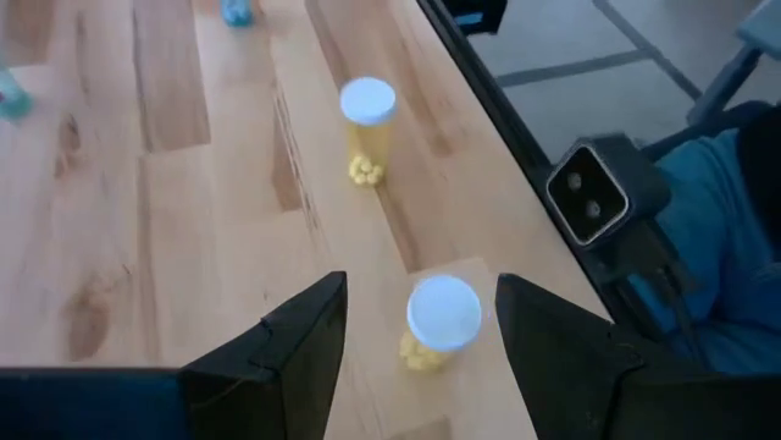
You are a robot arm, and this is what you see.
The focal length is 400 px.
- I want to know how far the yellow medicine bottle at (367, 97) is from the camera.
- 7.5 inches
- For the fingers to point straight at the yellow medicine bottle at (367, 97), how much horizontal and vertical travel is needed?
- left: 0.9 inches, then up: 1.9 inches
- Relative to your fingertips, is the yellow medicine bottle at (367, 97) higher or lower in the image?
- higher
